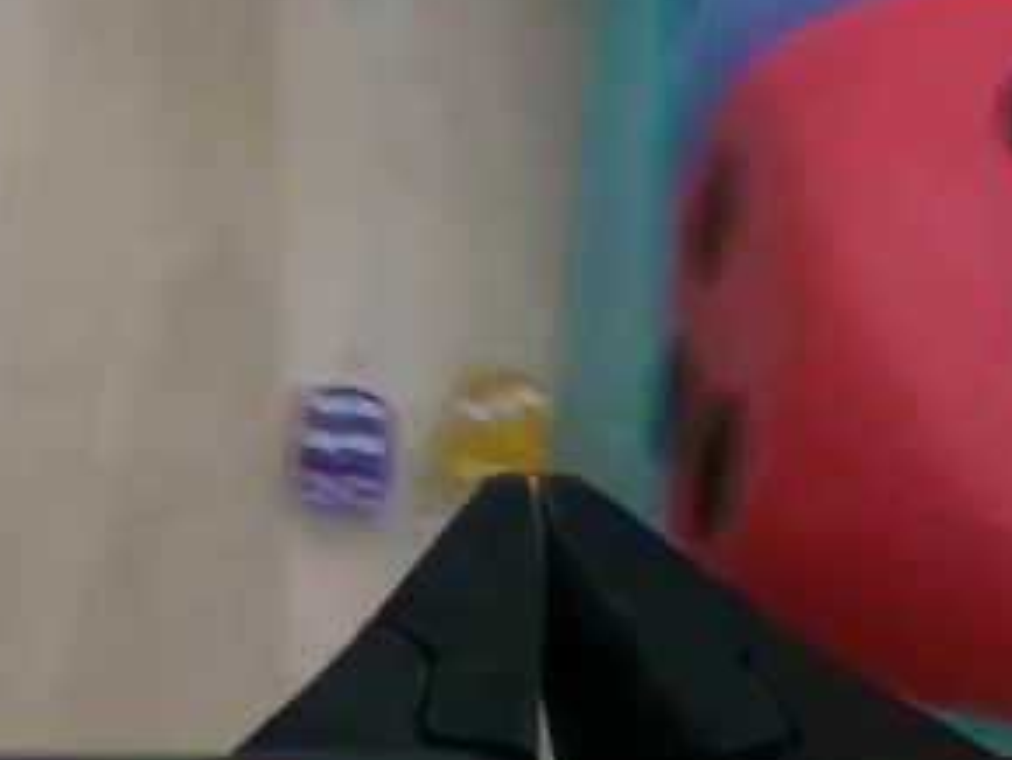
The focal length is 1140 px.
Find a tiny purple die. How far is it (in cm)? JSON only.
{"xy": [348, 425], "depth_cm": 17.5}
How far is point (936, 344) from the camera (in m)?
0.096
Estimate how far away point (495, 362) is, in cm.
19.1
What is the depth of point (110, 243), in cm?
19.3
